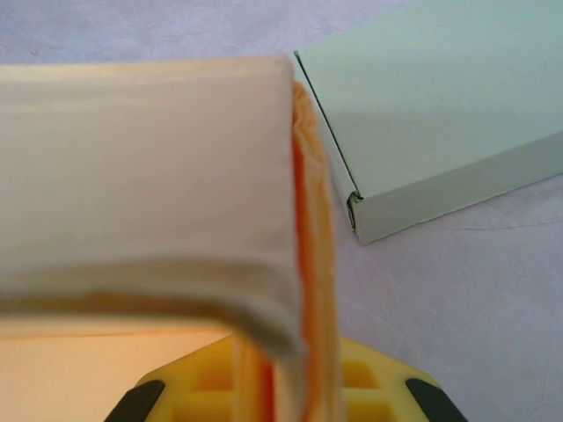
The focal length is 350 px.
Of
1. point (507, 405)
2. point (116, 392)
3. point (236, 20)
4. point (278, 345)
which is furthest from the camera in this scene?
point (236, 20)

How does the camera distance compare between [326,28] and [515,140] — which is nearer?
[515,140]

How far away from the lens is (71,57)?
32.3 centimetres

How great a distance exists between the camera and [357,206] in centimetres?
14.6

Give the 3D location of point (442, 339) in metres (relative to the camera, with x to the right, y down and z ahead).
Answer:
(0.073, 0.056, 0.151)

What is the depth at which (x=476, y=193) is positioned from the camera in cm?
16.2

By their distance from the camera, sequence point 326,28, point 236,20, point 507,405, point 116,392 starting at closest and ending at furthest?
point 507,405, point 116,392, point 326,28, point 236,20

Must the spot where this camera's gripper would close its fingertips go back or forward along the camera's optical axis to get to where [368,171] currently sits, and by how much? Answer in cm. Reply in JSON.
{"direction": "forward", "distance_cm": 5.5}

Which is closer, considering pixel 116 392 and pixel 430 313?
pixel 430 313

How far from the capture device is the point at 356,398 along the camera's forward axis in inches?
2.26

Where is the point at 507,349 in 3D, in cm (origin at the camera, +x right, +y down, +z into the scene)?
(9.6, 5.8, 14.4)

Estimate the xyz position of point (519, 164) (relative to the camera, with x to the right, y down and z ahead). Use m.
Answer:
(0.105, -0.021, 0.148)

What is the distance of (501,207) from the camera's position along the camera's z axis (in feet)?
0.550

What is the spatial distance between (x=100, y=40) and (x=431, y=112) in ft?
1.038

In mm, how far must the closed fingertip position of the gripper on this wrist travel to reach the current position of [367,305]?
84

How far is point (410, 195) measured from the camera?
14.8cm

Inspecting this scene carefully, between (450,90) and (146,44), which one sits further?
(146,44)

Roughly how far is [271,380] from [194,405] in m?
0.014

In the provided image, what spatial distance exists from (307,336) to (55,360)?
182 millimetres

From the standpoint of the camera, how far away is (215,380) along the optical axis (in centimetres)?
7.2

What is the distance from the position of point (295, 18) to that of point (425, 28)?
0.125m

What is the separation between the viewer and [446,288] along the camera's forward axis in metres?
0.159

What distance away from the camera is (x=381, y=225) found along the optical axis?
0.164 metres

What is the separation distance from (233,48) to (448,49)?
0.163 meters

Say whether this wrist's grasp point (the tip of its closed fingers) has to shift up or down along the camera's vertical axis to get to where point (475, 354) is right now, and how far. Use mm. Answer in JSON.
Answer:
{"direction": "down", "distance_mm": 26}

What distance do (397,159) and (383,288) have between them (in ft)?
0.205

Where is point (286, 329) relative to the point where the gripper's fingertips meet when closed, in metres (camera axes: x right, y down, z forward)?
(0.001, -0.007, -0.009)
